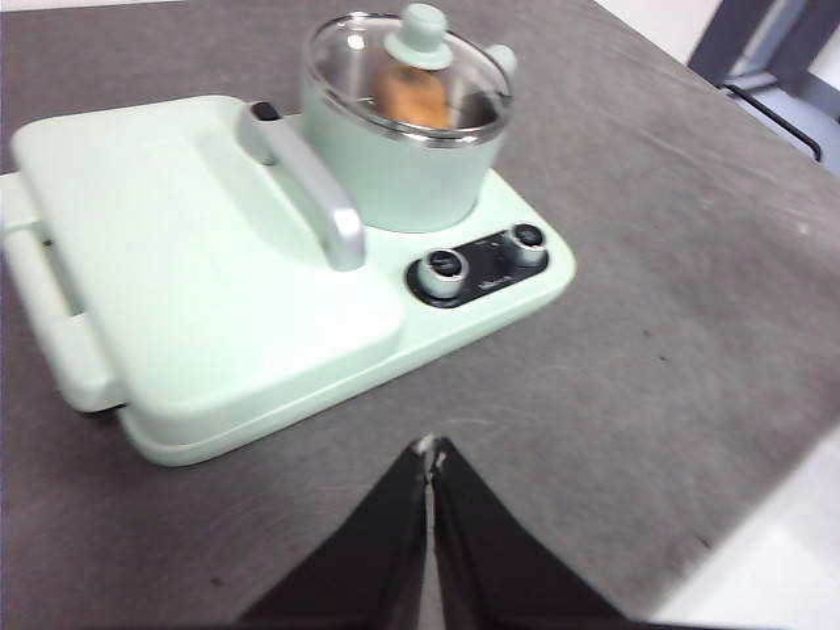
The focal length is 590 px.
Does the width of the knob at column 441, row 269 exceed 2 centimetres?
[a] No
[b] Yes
b
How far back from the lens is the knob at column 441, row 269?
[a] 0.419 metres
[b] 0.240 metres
a
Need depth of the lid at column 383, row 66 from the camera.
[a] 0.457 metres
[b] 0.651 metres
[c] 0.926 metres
a
